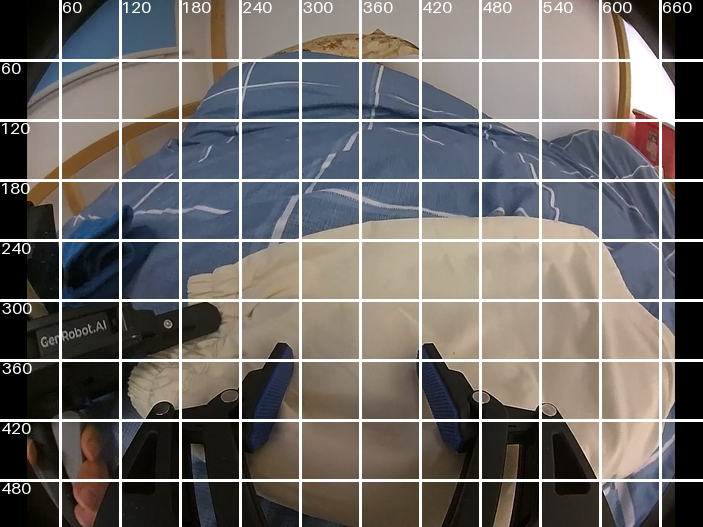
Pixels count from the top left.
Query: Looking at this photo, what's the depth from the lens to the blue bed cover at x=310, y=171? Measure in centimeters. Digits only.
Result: 28.1
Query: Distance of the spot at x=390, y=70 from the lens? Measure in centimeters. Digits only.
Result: 48.9
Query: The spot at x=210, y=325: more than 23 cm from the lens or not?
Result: No.
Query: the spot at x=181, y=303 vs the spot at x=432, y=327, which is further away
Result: spot at x=181, y=303
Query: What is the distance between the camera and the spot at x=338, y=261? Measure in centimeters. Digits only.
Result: 16.2
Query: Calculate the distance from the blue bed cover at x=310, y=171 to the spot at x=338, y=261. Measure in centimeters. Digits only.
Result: 17.4
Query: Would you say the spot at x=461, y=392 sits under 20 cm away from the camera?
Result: Yes.
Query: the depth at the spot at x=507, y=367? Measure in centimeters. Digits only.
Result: 10.9
